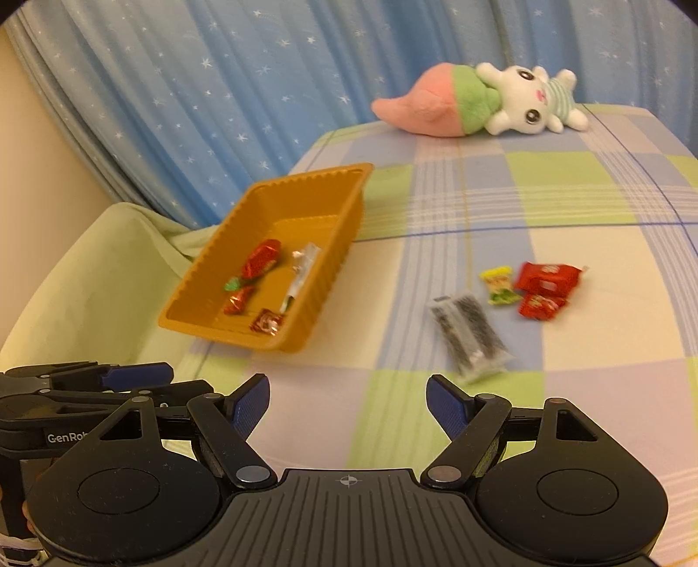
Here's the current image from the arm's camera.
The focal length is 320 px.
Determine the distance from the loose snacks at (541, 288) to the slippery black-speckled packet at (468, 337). 8.5 cm
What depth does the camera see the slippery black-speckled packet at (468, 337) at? 24.8 cm
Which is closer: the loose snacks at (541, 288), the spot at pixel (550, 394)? the spot at pixel (550, 394)
